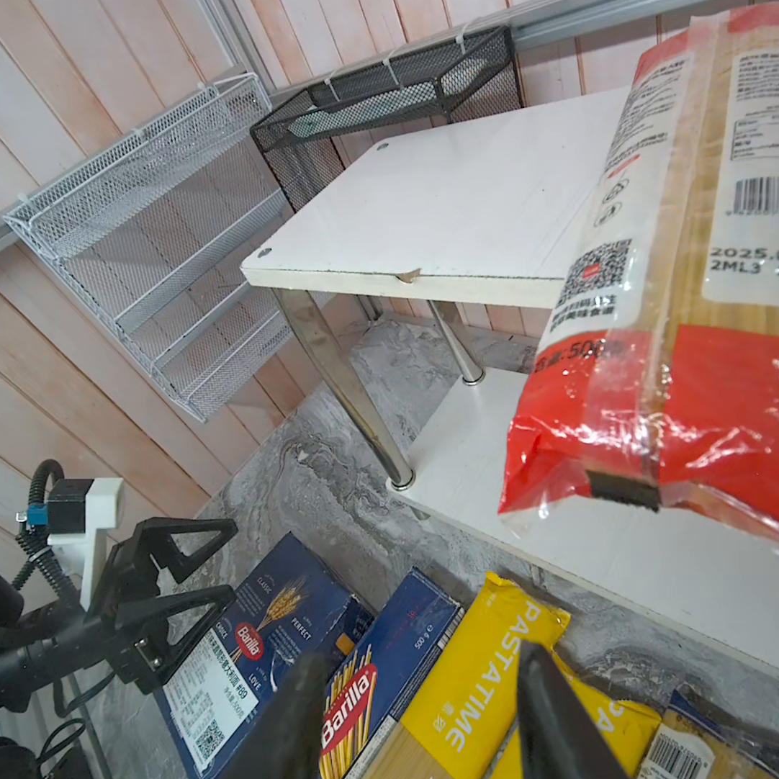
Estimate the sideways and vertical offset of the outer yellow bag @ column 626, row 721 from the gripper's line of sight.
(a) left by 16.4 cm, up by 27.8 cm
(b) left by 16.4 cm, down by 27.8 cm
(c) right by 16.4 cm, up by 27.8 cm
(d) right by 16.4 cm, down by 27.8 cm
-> d
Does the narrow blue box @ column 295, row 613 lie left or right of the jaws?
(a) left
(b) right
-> a
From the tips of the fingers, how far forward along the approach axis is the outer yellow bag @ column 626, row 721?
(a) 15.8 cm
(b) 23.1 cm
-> a
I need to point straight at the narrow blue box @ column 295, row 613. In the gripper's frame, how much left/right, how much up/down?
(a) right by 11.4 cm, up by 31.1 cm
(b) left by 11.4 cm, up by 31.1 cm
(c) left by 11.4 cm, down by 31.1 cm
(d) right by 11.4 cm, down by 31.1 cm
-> c
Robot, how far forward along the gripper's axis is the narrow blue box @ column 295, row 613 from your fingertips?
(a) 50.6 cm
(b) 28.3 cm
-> b
